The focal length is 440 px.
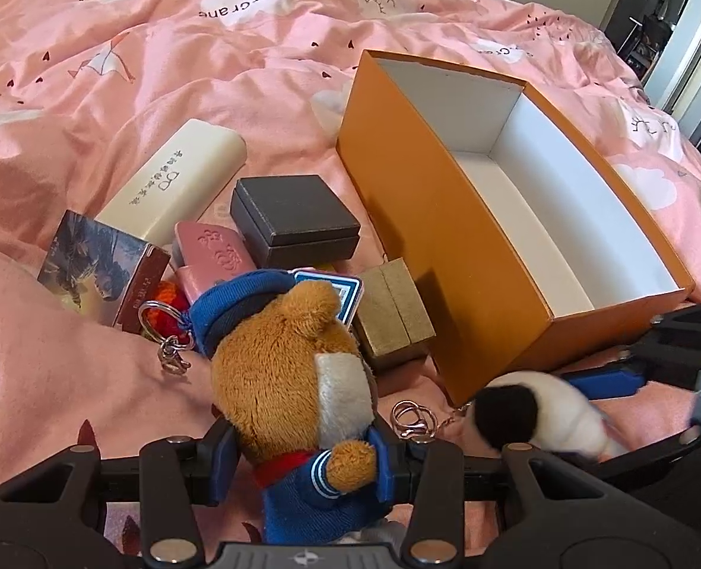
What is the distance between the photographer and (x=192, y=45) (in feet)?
1.51

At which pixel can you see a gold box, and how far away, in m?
(393, 312), 0.280 m

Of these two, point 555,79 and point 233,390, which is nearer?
point 233,390

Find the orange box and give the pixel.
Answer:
(452, 229)

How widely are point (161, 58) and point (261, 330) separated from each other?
0.45 meters

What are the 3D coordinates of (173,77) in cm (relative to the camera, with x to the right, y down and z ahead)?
(-18.3, -22.7, 41.1)

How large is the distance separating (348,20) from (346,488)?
739mm

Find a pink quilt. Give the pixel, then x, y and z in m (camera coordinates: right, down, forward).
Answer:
[66,69], at (-0.339, -0.277, 0.418)

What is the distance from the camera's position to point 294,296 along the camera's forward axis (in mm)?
134

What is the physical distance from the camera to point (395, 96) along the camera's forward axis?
323 mm

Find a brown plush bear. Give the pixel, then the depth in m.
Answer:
(286, 371), 0.124 m

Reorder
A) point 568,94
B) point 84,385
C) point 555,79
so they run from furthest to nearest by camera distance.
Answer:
point 555,79 > point 568,94 > point 84,385

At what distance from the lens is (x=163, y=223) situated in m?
0.29

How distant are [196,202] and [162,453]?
10.33 inches

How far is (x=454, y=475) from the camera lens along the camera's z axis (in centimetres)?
8.5

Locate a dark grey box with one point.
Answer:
[295,220]

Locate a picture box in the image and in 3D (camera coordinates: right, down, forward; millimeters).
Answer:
(102,267), at (-144, -12, 230)

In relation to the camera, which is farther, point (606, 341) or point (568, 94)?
point (568, 94)

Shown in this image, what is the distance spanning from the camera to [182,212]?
12.15 inches

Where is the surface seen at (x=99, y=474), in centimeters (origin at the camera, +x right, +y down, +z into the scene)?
(-5.4, 4.1, 7.8)

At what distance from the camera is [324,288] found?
0.14m

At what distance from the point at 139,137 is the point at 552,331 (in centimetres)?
35.3

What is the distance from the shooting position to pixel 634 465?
0.13 meters
